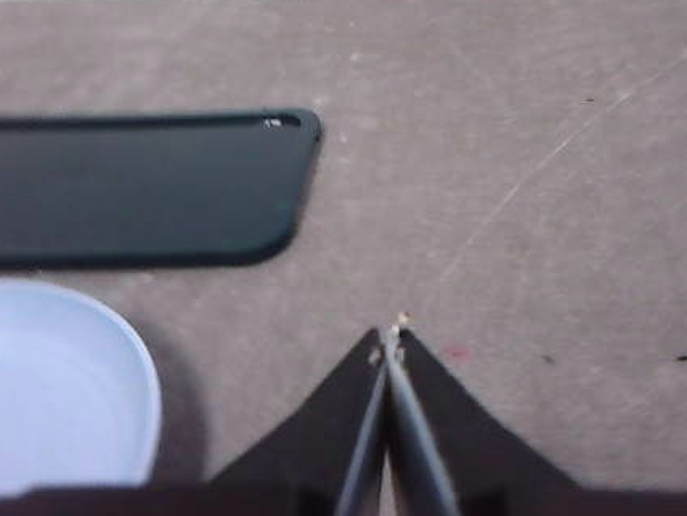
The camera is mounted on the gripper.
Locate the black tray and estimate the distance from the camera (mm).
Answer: (89, 185), 429 mm
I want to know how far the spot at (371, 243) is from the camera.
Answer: approximately 366 mm
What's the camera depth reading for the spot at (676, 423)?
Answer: approximately 261 mm
